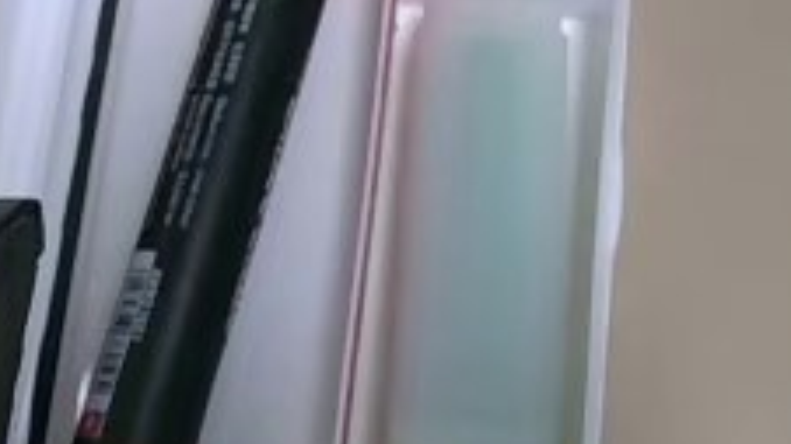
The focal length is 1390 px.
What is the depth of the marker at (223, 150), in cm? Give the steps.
Actual span ≈ 1.7 cm
Endpoints: (171, 136), (276, 166)
Apparent span = √((276 - 171)² + (166 - 136)²) = 109 px
Distance from the camera = focal length · actual span / apparent span = 1390 · 1.7 / 109 = 21.7 cm
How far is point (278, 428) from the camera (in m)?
0.21
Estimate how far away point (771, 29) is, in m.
0.23
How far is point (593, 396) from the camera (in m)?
0.21
